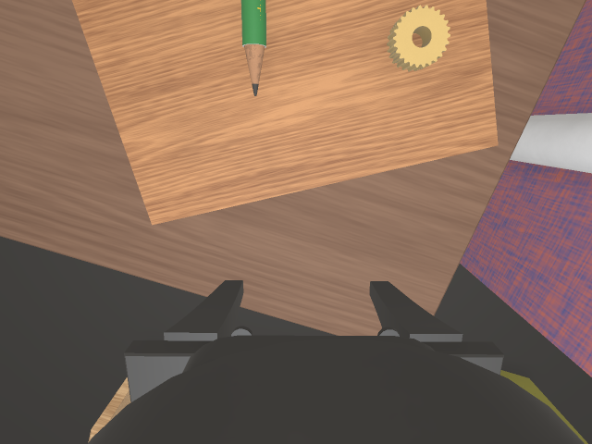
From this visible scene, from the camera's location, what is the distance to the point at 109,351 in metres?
1.377

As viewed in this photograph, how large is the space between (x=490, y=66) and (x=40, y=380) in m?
1.813

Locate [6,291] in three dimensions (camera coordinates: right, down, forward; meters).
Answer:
(-1.084, 0.261, 1.313)

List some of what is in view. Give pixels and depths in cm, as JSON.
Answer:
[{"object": "gear", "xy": [428, 34], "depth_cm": 24.7}]

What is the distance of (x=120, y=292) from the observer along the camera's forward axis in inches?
51.50

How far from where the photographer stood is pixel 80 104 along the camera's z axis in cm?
27.7

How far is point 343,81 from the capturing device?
0.270m

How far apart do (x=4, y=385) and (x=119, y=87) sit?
1.734 m

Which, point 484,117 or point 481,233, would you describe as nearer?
point 484,117

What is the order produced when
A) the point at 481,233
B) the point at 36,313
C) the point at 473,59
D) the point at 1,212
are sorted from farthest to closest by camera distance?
1. the point at 36,313
2. the point at 481,233
3. the point at 1,212
4. the point at 473,59

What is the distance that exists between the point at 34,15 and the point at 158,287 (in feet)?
3.792

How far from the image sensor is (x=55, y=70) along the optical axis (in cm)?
27.1

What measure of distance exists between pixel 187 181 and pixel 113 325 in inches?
50.78

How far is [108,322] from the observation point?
134.2cm

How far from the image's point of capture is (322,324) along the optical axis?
0.326 m

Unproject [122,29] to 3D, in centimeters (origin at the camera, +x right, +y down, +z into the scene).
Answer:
(-12.9, -14.4, 26.2)

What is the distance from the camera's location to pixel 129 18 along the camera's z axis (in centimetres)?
26.0

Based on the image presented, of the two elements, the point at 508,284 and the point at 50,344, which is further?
the point at 50,344
